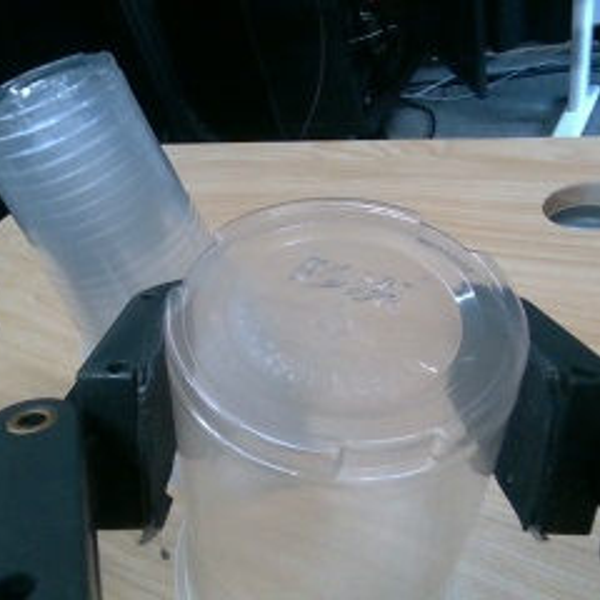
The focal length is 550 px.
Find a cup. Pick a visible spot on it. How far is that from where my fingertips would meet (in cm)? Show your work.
Where the fingertips would meet: pixel (312, 331), depth ~ 11.2 cm
Cup: pixel (346, 326), depth ~ 8.6 cm
Forward = object depth - fingertip depth = 8.6 - 11.2 = -2.6 cm
Right of the fingertips ~ 0.3 cm
Down from the fingertips ~ -0.2 cm
Straight-line distance = sqrt(forward**2 + right**2 + down**2) = sqrt((-2.6)**2 + 0.3**2 + (-0.2)**2) = 2.6 cm
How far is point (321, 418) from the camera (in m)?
0.07
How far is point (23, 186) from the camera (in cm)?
16.1
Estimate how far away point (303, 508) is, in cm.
7.7
